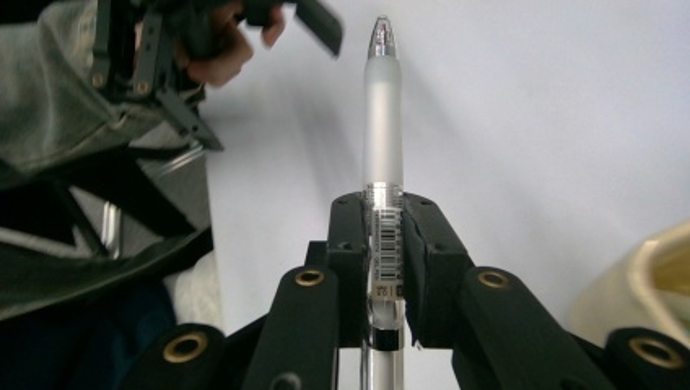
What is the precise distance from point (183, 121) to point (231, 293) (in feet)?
0.545

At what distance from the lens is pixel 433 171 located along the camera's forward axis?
0.281 m

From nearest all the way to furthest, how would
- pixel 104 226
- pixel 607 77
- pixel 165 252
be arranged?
1. pixel 607 77
2. pixel 165 252
3. pixel 104 226

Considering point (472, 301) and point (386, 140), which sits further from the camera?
point (386, 140)

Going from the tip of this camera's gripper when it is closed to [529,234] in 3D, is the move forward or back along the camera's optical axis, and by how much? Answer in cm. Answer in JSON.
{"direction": "forward", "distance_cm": 12.2}

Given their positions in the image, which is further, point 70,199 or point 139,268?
point 70,199

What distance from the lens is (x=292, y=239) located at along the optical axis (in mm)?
299

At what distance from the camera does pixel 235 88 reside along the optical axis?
0.425 metres

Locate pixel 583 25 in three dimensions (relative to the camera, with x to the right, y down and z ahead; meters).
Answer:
(0.201, -0.143, 0.295)

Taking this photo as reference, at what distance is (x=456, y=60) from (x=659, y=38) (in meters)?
0.148

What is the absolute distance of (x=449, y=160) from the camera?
28.1cm

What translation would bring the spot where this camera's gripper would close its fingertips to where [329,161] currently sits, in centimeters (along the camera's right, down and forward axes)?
(-2.2, -3.7, 21.1)

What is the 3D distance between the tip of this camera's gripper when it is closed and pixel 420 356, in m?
0.154

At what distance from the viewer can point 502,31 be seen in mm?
322

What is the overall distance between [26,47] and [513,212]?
15.67 inches

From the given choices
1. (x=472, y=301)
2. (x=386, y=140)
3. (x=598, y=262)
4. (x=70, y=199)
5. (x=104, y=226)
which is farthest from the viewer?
(x=104, y=226)

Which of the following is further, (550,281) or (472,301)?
(550,281)

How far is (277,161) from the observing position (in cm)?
34.6

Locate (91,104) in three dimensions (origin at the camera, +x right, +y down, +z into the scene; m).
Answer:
(-0.219, -0.078, 0.304)

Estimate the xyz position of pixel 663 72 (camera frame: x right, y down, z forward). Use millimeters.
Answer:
(230, -88, 254)

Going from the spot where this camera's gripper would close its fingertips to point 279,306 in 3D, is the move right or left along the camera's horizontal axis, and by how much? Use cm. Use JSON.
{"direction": "left", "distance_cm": 2.0}

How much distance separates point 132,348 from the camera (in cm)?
37.1

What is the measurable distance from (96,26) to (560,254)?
298mm

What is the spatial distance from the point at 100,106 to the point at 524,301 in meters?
0.358

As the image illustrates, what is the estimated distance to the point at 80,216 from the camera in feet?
4.205

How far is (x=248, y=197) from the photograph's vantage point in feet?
1.108

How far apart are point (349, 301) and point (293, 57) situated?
38.9cm
